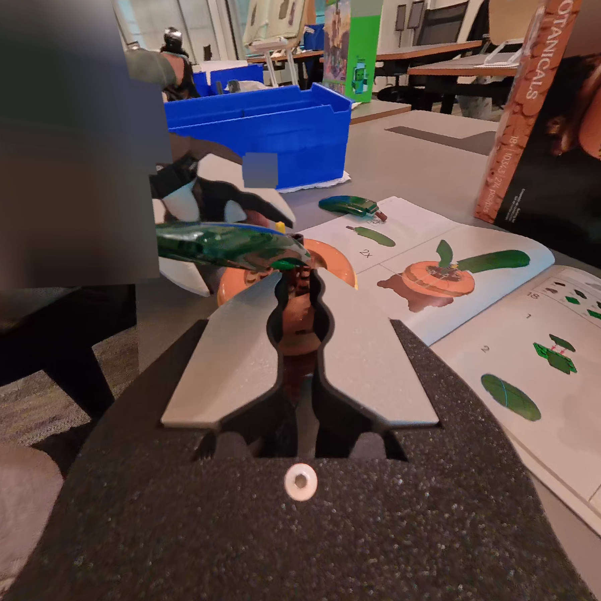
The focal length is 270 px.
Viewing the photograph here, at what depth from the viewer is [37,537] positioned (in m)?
0.171

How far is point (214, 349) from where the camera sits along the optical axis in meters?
0.082

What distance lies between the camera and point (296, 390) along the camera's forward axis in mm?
176

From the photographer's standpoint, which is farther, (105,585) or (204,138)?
(204,138)

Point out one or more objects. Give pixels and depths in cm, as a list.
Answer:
- blue bin (295, 126): 35.3 cm
- open instruction book (434, 238): 28.5 cm

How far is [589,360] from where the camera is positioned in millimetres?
172

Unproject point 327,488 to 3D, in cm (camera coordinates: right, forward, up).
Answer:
(0.5, 4.9, -3.4)

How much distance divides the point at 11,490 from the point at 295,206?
1.213 feet

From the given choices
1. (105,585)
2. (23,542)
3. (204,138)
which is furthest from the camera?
(204,138)

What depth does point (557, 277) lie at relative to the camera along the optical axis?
223 millimetres

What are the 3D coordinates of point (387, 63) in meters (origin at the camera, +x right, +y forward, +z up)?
(0.665, 2.042, 1.830)

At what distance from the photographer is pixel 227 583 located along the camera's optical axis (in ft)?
0.130

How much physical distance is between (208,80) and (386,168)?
4.311 ft

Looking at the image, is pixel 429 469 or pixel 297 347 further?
pixel 297 347

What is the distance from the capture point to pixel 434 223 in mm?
309

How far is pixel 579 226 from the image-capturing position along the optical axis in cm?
23.1

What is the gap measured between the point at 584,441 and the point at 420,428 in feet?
0.495

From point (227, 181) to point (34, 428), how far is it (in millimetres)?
1282
